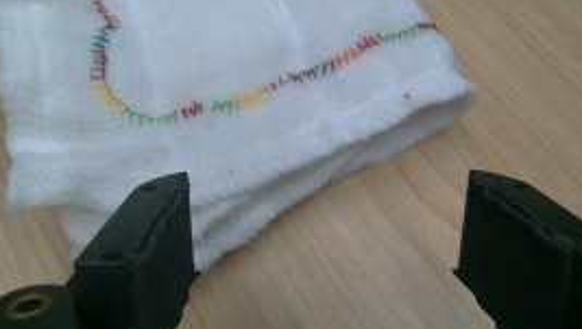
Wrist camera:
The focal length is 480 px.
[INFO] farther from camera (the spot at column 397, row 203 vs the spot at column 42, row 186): the spot at column 397, row 203
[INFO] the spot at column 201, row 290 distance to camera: 0.138 m
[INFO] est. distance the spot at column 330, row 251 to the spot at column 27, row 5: 0.122 m
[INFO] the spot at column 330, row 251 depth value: 0.153 m
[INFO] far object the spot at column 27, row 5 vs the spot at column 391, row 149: the spot at column 391, row 149
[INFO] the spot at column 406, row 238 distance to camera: 0.161 m
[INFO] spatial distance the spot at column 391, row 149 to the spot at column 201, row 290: 0.085 m
